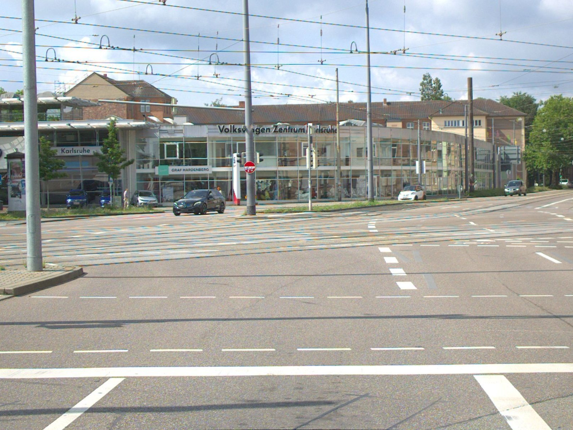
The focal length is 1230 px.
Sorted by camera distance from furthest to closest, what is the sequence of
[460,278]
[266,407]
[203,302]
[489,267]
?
[489,267] → [460,278] → [203,302] → [266,407]

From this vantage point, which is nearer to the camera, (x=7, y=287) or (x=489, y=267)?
(x=7, y=287)

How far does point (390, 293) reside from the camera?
60.2ft

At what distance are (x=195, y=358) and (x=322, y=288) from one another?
833 centimetres

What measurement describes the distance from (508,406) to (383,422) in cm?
121

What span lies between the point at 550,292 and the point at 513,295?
0.82 metres

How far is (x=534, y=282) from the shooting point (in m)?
20.1

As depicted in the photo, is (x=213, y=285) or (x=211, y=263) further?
(x=211, y=263)

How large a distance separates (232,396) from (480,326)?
544 centimetres

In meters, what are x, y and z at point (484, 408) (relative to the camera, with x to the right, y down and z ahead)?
(1.40, 1.36, 8.71)

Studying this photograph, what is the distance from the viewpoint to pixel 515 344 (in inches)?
478

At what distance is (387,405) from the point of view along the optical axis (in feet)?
29.1

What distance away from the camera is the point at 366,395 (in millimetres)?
9251

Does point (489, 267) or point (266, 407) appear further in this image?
point (489, 267)

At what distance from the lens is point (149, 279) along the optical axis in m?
20.6

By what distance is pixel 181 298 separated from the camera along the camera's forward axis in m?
17.4

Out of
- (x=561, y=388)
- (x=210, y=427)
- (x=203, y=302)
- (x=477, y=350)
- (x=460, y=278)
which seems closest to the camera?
(x=210, y=427)

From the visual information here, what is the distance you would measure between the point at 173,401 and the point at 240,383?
3.16 ft

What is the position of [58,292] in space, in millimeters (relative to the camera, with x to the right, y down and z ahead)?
(-3361, 1131, 18141)

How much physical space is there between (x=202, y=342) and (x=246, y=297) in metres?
5.17

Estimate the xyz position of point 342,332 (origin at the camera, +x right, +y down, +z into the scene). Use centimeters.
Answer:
(61, 126, 1331)

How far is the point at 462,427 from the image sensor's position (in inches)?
317

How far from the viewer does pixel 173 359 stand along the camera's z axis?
435 inches
